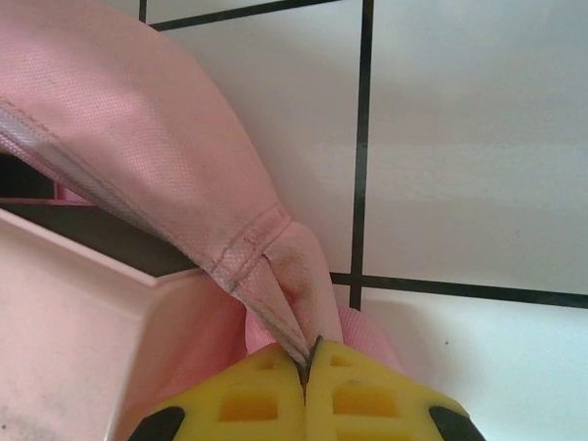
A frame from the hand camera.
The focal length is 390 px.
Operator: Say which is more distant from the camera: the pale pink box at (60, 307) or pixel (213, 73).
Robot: pixel (213, 73)
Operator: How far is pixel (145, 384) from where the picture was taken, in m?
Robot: 0.076
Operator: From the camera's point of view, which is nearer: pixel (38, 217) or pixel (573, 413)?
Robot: pixel (38, 217)
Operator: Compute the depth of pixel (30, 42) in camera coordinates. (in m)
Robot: 0.098
